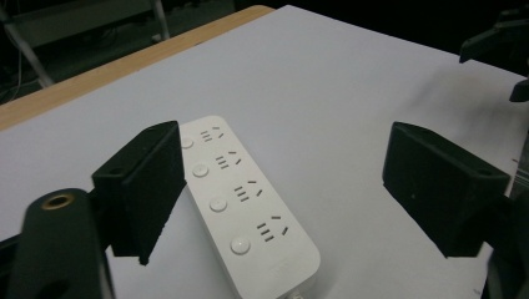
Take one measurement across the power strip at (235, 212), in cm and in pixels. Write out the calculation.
True size ≈ 6.7 cm
Edges: (204, 227), (277, 194)
Apparent size = √((277 − 204)² + (227 − 194)²) = 80 px
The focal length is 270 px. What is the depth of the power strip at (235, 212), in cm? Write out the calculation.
Distance from the camera = focal length × true size / apparent size = 270 × 6.7 / 80 = 22.6 cm
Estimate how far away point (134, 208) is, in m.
0.072
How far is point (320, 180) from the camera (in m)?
0.289
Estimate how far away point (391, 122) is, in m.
0.356
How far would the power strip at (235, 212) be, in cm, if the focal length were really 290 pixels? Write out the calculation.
Distance from the camera = focal length × true size / apparent size = 290 × 6.7 / 80 = 24.3 cm
